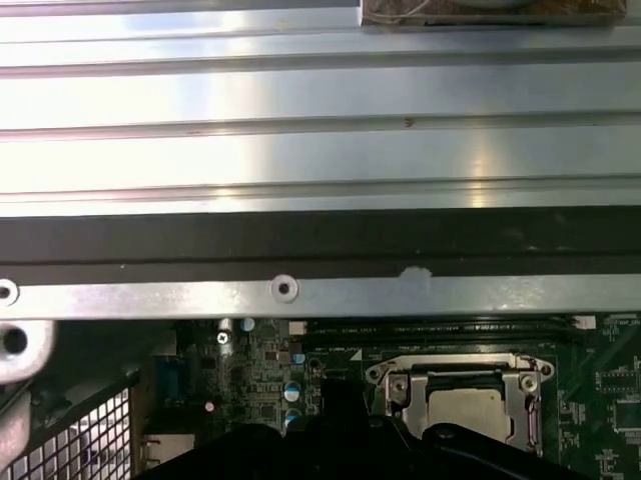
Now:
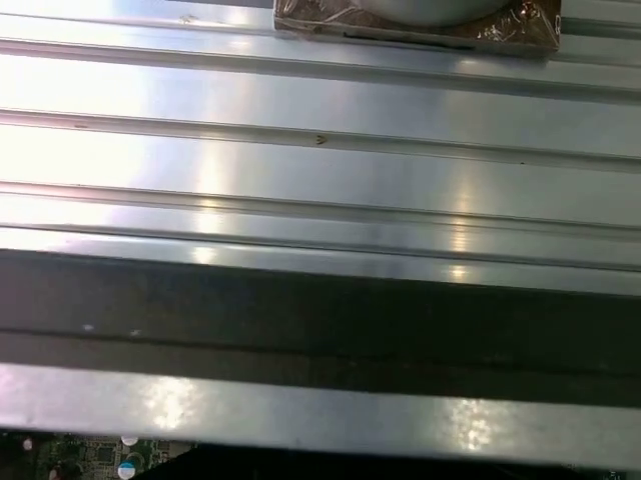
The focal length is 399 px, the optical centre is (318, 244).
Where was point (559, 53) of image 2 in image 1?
[626, 18]
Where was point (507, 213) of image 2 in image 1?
[586, 173]
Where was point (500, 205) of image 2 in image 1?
[579, 167]
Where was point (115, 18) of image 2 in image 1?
[215, 30]
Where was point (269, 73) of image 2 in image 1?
[358, 66]
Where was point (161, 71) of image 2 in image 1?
[262, 74]
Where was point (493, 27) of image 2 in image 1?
[564, 1]
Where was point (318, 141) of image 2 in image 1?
[407, 124]
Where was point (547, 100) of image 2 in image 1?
[616, 65]
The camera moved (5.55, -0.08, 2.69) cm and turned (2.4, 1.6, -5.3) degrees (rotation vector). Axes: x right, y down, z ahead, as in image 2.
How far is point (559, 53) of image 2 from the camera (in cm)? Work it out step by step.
In image 1: (626, 18)
Lens distortion: small
Corrected for the turn = (626, 18) rotated by (-2.4, -1.6, 5.3) degrees = (620, 71)
Shift in x = 620 − 559 = 61 px
Pixels from centre = 620 − 318 = 302 px
Depth = (focal length × move right − pixels from centre × move ahead) / shift = (399 × 5.55 − 302 × 2.69) / 61 = (2214.45 − 812.38) / 61 = 1402.07 / 61 = 23.0 cm
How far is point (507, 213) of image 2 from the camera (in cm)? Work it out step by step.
In image 1: (586, 173)
Lens distortion: small
Corrected for the turn = (586, 173) rotated by (-2.4, -1.6, 5.3) degrees = (573, 215)
Shift in x = 573 − 507 = 66 px
Pixels from centre = 573 − 318 = 255 px
Depth = (focal length × move right − pixels from centre × move ahead) / shift = (399 × 5.55 − 255 × 2.69) / 66 = (2214.45 − 685.95) / 66 = 1528.5 / 66 = 23.2 cm
